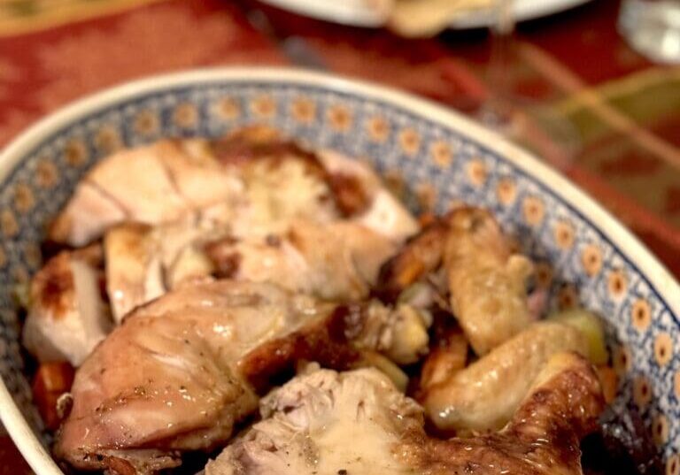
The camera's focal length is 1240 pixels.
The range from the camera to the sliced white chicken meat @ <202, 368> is 40 cm.
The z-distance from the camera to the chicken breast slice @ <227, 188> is 50 cm.
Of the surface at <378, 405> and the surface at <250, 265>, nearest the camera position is the surface at <378, 405>.
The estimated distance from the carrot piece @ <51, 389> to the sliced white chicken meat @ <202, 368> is 7 cm.
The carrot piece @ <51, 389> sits 44 cm from the camera.
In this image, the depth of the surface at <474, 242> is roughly 48 cm.
